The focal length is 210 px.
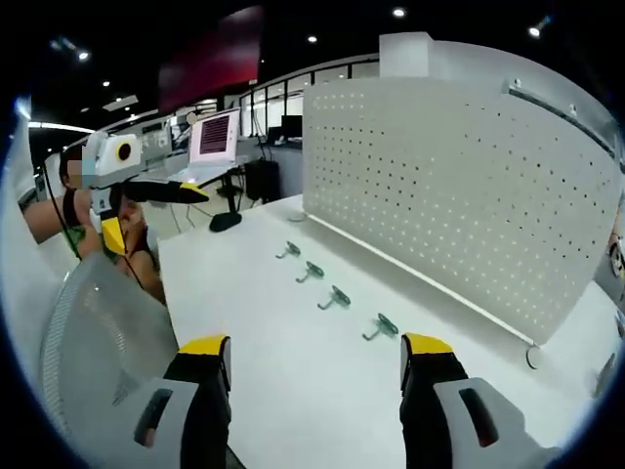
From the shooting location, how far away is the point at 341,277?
382mm

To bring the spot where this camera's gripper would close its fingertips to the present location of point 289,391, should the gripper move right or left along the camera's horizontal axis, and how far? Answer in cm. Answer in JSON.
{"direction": "left", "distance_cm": 4.3}

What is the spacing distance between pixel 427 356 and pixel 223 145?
0.887 metres

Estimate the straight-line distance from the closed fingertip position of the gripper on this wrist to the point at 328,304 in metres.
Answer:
0.203

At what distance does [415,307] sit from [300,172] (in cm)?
222.3

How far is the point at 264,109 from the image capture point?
189.52 inches

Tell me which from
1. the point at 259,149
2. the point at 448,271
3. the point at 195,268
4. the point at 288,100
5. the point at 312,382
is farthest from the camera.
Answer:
the point at 288,100

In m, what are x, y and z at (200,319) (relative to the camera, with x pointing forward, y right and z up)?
(0.281, -0.187, -0.127)

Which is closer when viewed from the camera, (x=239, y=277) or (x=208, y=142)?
(x=239, y=277)

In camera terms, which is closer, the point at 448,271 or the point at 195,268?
the point at 448,271

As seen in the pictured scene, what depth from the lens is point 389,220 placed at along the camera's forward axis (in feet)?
1.299

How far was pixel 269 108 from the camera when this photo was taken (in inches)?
187.07

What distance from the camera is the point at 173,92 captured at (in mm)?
533

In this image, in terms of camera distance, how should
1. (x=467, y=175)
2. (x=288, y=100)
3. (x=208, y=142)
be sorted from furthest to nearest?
(x=288, y=100) → (x=208, y=142) → (x=467, y=175)

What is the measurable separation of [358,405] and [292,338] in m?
0.132

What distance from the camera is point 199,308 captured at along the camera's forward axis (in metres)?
0.301

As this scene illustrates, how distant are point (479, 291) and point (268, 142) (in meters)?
3.046

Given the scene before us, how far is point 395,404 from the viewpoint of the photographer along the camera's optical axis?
177 mm

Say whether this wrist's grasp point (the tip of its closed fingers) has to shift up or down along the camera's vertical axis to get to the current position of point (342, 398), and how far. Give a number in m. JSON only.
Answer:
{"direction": "down", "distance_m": 0.130}

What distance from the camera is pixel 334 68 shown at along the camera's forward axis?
310.8 centimetres

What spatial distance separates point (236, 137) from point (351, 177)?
52.7 centimetres

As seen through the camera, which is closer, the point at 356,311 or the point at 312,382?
the point at 312,382

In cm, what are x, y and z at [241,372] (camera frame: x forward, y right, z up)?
(21.5, -9.5, -16.8)

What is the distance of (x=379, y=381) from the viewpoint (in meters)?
0.208

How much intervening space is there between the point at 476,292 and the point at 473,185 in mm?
192

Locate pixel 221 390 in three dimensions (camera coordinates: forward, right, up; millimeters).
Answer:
(69, -43, -67)

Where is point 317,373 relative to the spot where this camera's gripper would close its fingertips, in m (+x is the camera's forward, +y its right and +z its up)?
(0.095, -0.009, -0.110)
